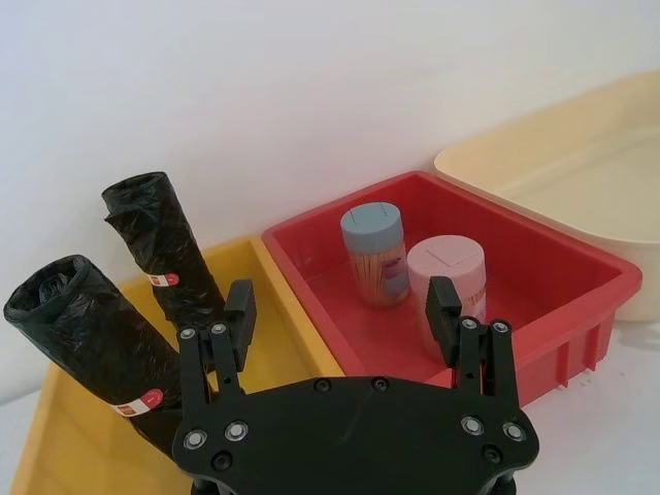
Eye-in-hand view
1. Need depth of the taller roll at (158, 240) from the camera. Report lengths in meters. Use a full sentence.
The distance between the camera and the taller roll at (158, 240) comes out to 0.281 m.
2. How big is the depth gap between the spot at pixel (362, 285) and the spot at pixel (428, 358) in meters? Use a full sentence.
Along the optical axis, the spot at pixel (362, 285) is offset behind the spot at pixel (428, 358) by 0.047 m.
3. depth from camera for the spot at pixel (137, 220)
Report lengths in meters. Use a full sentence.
Along the camera's viewing axis, the spot at pixel (137, 220) is 0.271 m out.
